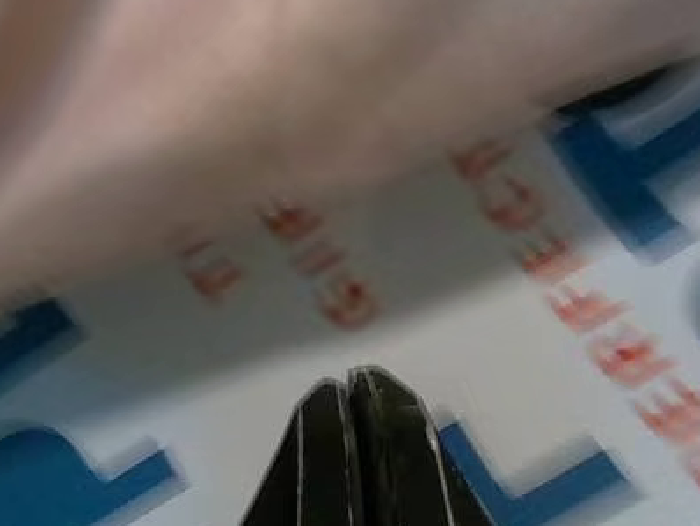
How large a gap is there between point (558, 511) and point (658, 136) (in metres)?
0.058

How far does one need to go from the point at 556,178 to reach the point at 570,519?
0.167 ft

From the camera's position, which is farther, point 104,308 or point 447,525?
point 104,308

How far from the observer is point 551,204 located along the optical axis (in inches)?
4.45

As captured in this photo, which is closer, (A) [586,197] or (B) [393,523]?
(B) [393,523]

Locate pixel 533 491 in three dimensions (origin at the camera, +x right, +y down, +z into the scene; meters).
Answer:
(0.027, 0.033, 0.104)

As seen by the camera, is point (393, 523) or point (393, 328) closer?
point (393, 523)

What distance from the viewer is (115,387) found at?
0.368 ft

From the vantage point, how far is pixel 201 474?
0.355ft

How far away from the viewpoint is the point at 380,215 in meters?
0.115

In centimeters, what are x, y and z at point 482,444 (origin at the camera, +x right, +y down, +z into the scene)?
(2.0, 2.7, 10.7)

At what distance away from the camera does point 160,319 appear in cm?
11.5

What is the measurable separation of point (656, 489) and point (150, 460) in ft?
0.246

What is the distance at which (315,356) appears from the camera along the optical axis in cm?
11.3

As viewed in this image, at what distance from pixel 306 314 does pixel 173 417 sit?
2.7 centimetres

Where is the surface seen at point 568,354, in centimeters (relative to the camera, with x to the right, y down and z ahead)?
(3.3, 1.4, 10.9)

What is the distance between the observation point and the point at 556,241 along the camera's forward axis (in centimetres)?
11.2

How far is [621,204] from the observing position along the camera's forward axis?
4.42 inches

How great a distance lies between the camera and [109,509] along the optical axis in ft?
0.353

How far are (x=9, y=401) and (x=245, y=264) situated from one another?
0.045m

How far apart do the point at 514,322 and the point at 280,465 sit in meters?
0.047
